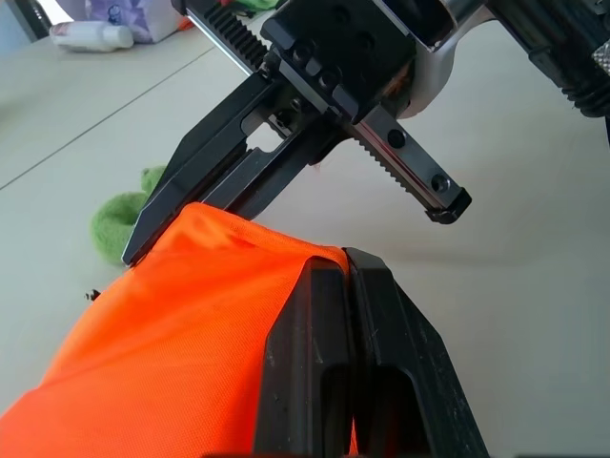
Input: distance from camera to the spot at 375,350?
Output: 6.2cm
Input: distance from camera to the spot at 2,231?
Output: 24.4cm
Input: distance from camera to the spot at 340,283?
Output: 7.6cm
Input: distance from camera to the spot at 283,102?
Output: 12.9cm
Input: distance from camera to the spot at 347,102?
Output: 11.1cm
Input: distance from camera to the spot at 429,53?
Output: 11.5cm
